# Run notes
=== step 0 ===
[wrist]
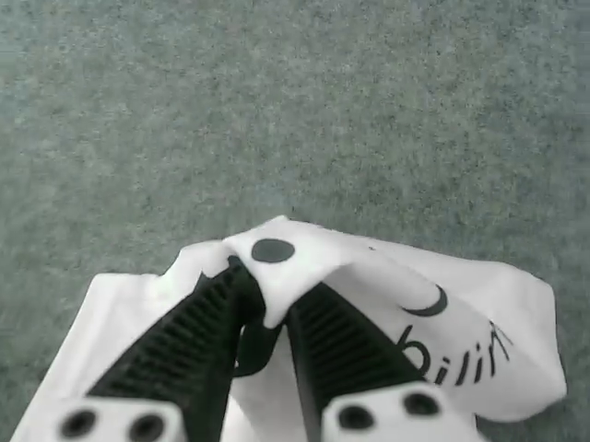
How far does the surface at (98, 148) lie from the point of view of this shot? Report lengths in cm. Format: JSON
{"value_cm": 22.8}
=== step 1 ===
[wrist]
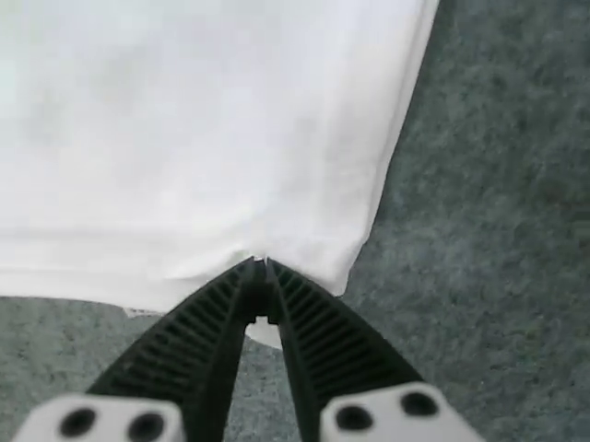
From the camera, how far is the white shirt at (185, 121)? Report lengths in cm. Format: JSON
{"value_cm": 12.2}
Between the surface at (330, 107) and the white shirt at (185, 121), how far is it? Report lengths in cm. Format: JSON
{"value_cm": 4.2}
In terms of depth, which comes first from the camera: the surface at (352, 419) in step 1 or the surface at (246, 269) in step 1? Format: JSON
{"value": "surface at (352, 419) in step 1"}
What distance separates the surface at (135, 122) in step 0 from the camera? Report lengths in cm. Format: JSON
{"value_cm": 23.2}
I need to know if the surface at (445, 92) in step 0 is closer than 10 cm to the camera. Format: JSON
{"value": false}
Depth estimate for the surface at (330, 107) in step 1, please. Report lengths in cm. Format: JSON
{"value_cm": 11.8}
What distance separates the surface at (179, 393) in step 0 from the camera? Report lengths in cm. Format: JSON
{"value_cm": 8.2}
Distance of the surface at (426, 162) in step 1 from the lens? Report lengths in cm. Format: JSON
{"value_cm": 12.5}
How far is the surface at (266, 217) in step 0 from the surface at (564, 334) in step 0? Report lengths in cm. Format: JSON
{"value_cm": 16.1}
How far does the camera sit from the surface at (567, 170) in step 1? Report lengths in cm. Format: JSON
{"value_cm": 12.5}
